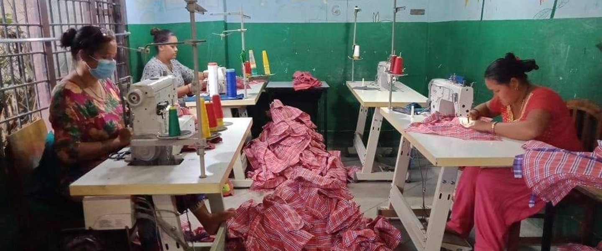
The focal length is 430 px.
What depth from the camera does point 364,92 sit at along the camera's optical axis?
360 centimetres

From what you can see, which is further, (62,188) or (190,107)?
(190,107)

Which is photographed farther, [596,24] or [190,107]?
[190,107]

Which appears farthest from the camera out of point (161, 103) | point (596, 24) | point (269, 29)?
point (269, 29)

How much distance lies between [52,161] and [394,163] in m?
2.98

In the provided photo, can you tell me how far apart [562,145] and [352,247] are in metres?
1.14

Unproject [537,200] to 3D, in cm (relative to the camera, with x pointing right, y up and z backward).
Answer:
(104, -33, -188)

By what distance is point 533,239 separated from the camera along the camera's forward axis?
7.72 ft

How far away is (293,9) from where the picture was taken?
174 inches

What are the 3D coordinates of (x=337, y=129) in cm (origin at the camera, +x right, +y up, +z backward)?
(41, -4, -476)

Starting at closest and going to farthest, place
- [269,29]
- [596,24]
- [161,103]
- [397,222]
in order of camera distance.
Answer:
[161,103] < [596,24] < [397,222] < [269,29]

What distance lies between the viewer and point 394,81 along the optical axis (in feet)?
11.8

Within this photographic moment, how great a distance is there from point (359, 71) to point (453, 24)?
1.04 meters

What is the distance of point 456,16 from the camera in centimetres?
399

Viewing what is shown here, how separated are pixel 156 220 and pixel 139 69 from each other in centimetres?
289

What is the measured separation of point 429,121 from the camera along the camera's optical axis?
2240 millimetres

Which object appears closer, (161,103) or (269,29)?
(161,103)

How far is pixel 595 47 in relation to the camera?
2199 mm

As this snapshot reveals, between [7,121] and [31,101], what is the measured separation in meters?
0.32

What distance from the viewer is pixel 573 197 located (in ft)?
6.66

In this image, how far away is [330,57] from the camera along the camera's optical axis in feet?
14.9

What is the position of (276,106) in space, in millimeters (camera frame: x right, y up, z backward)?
(-213, 164, -3797)

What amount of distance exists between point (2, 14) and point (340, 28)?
301cm
